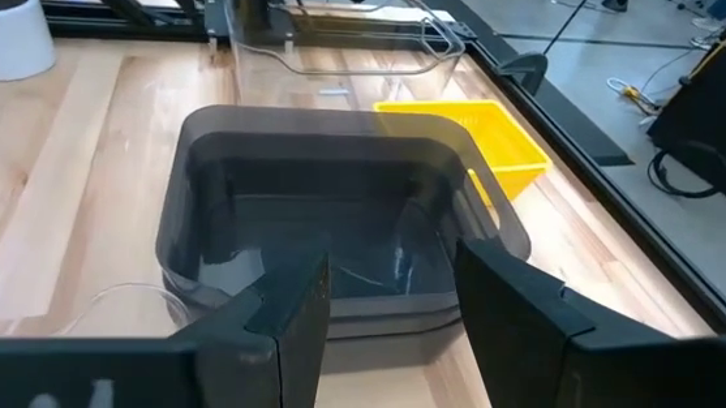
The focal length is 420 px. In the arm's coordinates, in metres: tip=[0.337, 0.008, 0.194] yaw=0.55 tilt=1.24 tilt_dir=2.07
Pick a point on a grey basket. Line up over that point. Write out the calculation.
Grey basket: pixel (323, 201)
Spot straight below the gripper: below the picture
Gap right in the picture: about -0.017 m
Gap up in the picture: about 0.185 m
Picture right, in the arm's axes = (cos(yaw), sin(yaw)) = (cos(0.55), sin(0.55)) = (0.853, 0.523)
Picture up, in the arm's axes = (-sin(yaw), cos(yaw)) = (-0.523, 0.853)
Move = gap right * picture right + gap up * picture up = -0.017 * (0.853, 0.523) + 0.185 * (-0.523, 0.853) = (-0.111, 0.149) m
New position = tip + move = (0.337, 0.008) + (-0.111, 0.149) = (0.226, 0.157) m
Length of the move = sqrt((-0.111)^2 + 0.149^2) = 0.186 m
Lined up before the move (within 0.02 m)? 0.186 >= 0.02, so no
